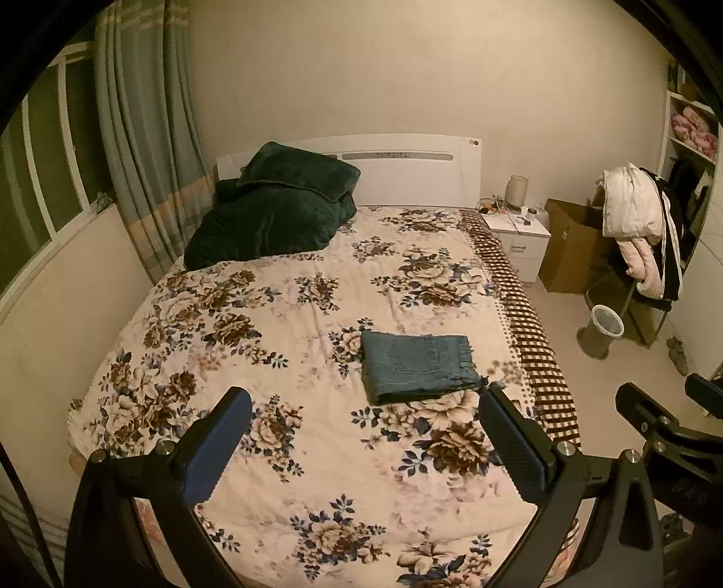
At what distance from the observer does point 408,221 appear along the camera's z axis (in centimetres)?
155.2

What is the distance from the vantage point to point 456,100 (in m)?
1.345

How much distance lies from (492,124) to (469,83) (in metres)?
0.322

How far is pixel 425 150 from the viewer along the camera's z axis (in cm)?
157.1

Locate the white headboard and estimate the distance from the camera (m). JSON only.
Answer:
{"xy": [406, 167], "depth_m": 1.638}

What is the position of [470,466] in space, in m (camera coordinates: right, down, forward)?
(0.267, 0.397, 0.577)

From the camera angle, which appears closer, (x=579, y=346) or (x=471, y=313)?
(x=471, y=313)

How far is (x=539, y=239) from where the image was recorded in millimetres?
1557

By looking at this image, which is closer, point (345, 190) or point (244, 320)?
point (244, 320)

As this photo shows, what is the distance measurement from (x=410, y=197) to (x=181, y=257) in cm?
152.9

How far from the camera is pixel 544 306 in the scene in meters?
1.700

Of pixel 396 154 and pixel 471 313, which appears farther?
pixel 396 154

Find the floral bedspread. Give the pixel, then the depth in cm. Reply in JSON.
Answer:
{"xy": [279, 325], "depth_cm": 97.8}

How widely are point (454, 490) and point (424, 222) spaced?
4.531ft

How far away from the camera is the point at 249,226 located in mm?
1317

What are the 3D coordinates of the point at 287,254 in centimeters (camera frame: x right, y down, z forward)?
(-38.4, -26.6, 133.7)

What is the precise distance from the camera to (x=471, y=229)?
1456 mm

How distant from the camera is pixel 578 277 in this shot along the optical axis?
164.3 cm

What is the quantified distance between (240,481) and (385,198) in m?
1.748
